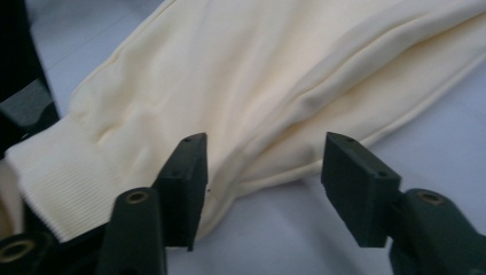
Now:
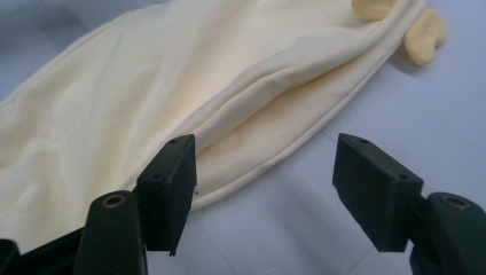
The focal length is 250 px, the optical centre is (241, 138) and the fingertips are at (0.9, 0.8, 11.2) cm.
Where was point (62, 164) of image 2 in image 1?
[165, 127]
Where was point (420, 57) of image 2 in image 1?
out of view
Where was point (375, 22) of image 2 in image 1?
out of view
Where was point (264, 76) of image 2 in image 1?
[391, 28]
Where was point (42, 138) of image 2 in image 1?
[143, 100]
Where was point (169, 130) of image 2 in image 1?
[272, 88]
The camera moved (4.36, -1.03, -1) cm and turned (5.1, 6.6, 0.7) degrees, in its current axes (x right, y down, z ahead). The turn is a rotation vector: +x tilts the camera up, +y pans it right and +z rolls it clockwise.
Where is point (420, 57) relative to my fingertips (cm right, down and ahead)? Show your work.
Same point in image 1: out of view, so can't triangulate
Depth by eye ~ 15.8 cm
Right of the camera = (x - centre x) * depth / focal length = (420 - 241) * 15.8 / 250 = 11.3 cm
Down from the camera = (y - centre y) * depth / focal length = (57 - 138) * 15.8 / 250 = -5.1 cm
Offset = (right, down, depth) - fingertips = (11.3, -5.1, 15.8) - (0.9, 0.8, 11.2) = (10.4, -5.9, 4.6) cm
Between the fingers? no
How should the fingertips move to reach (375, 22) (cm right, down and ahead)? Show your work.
Same point in image 1: out of view, so can't triangulate
Depth by eye ~ 16.2 cm
Right of the camera = (x - centre x) * depth / focal length = (375 - 241) * 16.2 / 250 = 8.7 cm
Down from the camera = (y - centre y) * depth / focal length = (22 - 138) * 16.2 / 250 = -7.5 cm
Offset = (right, down, depth) - fingertips = (8.7, -7.5, 16.2) - (0.9, 0.8, 11.2) = (7.8, -8.3, 5.0) cm
Between the fingers? no
